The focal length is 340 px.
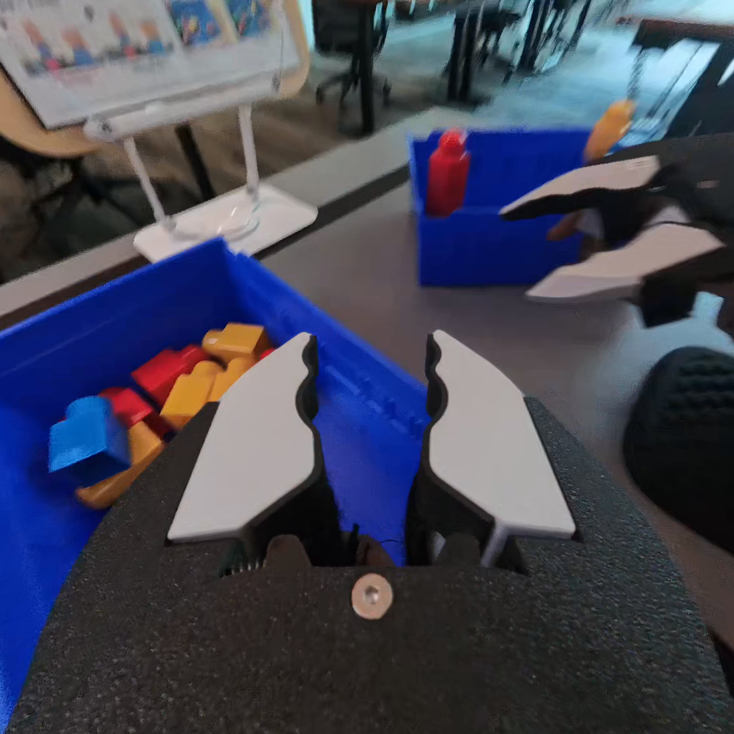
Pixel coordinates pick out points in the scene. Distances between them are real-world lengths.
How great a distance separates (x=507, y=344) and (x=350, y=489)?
0.699 feet

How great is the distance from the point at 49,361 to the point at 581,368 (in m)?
0.45

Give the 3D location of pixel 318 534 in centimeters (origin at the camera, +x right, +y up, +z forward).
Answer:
(-3.2, -11.0, 23.0)

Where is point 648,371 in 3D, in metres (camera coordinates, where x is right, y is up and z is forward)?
(0.267, -0.004, 0.321)

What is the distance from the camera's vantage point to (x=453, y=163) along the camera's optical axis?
13.89 inches

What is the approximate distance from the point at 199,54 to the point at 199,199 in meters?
1.93

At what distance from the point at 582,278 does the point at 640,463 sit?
0.16 meters

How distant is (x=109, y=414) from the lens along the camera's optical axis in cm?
25.0

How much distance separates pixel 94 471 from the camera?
0.23 m

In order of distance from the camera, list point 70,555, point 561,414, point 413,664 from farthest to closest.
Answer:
point 561,414
point 70,555
point 413,664

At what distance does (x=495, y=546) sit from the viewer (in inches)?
2.53

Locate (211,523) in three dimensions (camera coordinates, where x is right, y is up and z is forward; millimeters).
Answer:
(-29, -29, 65)

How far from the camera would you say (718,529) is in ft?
0.75

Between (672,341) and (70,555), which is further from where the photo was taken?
(672,341)

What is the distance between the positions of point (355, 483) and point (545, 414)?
0.21 metres

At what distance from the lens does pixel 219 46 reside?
1.156 ft

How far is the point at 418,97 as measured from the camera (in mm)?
2953

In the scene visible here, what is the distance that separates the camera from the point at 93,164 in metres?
2.31

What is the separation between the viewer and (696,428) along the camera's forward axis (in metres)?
0.27

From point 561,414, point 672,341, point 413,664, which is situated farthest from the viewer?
point 672,341

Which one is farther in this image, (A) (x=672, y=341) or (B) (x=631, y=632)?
(A) (x=672, y=341)

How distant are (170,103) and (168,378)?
0.28 meters

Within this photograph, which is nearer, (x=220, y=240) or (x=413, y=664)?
(x=413, y=664)
